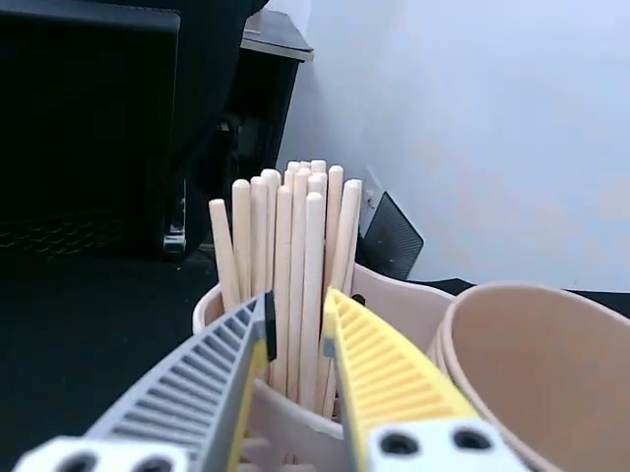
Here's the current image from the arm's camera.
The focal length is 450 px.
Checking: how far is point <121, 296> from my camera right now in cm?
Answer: 34.6cm
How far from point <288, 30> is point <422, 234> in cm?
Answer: 81.5cm
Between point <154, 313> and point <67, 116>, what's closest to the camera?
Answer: Point <154, 313>
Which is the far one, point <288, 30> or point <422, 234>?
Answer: Point <288, 30>
